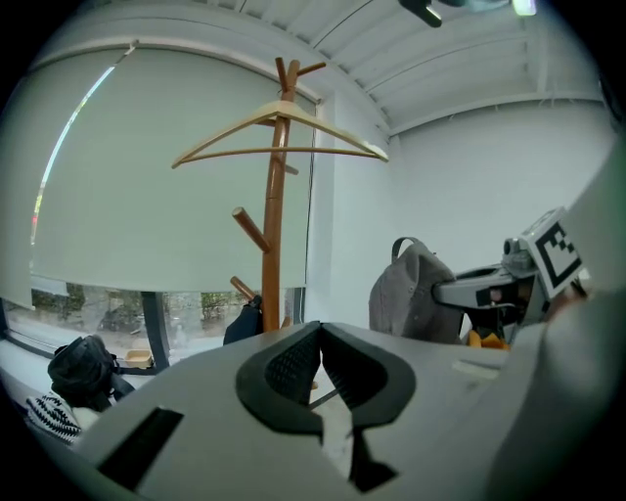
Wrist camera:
Prompt: Relative to the grey bag at (x=416, y=295), how far back does the stand at (x=275, y=216) sit? Give it in metres. Just the number.
Response: 0.095

Prompt: Relative to the point at (x=194, y=183), how far back does the point at (x=286, y=254) sit? Give it in metres. Just the number.
Response: 0.330

Prompt: Relative to the point at (x=193, y=167), how far back does the point at (x=339, y=144) sit? Give it in metres. Just the number.
Response: 0.364

Prompt: Relative to the point at (x=336, y=261), how far back does the point at (x=453, y=258) sit? Give it in metres. Just the number.
Response: 0.192

Prompt: Next, the distance between the stand at (x=275, y=216) and the grey bag at (x=416, y=295). Give it in metres. Just the number.
Response: 0.245

